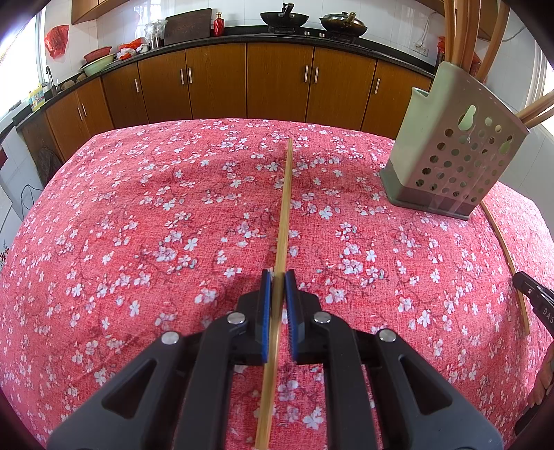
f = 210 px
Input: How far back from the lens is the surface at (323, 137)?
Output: 23.8 cm
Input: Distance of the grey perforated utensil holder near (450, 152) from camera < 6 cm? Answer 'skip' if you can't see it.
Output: no
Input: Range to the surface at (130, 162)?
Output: 19.6 cm
